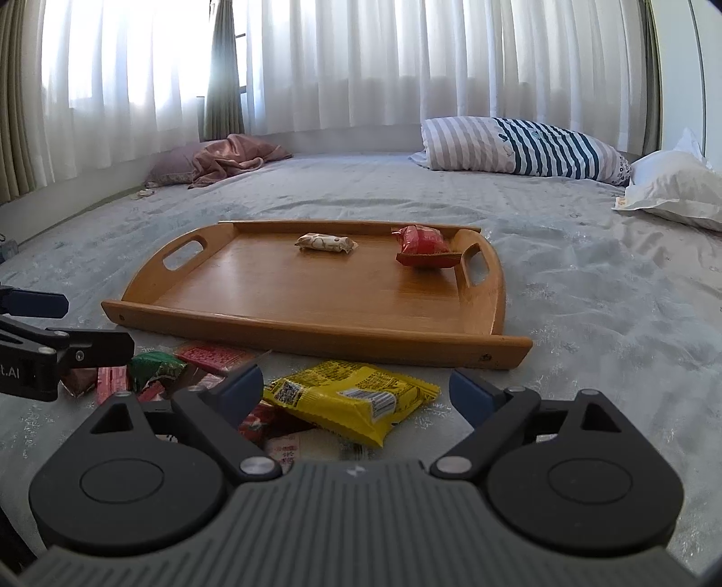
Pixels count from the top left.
**Question:** If I'm looking through this camera, how far away is the point at 562,135?
A: 42.8 inches
B: 93.1 inches
**Answer:** A

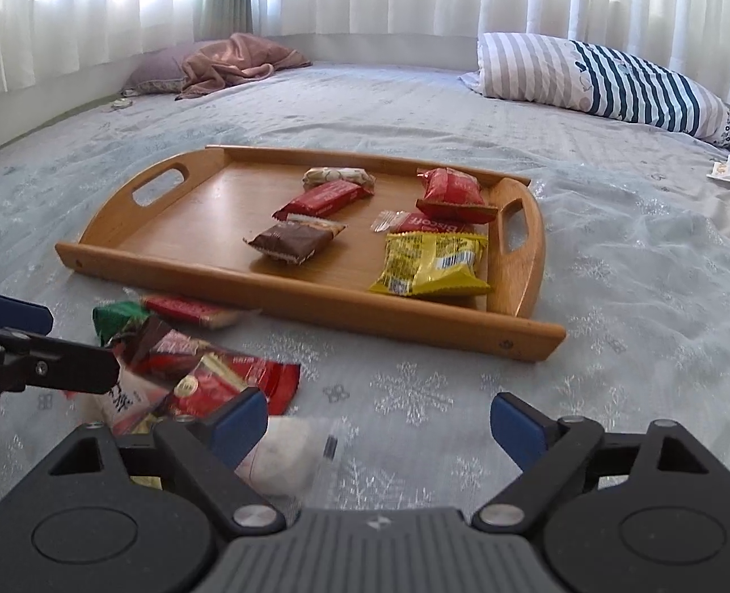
**Question:** If I'm looking through this camera, how far away is the point at 654,363?
A: 17.7 inches
B: 25.9 inches
C: 8.3 inches
D: 12.1 inches
**Answer:** C

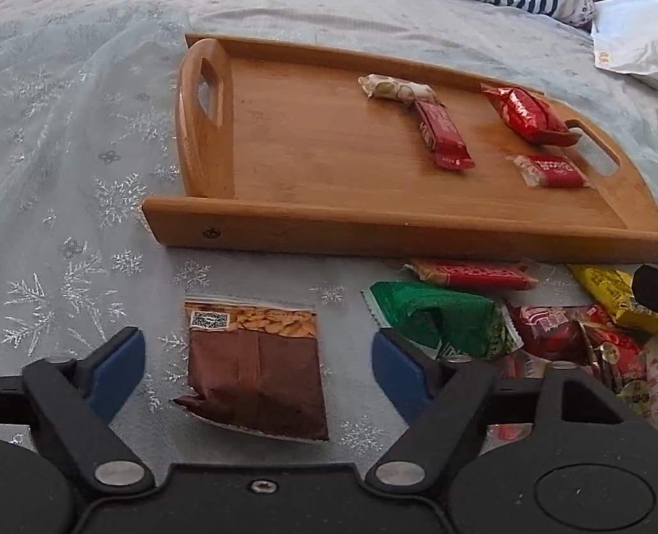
**Question:** If I'm looking through this camera, how far away is the point at 329,182?
A: 10.5 inches
B: 3.5 inches
C: 2.0 inches
D: 6.1 inches
**Answer:** A

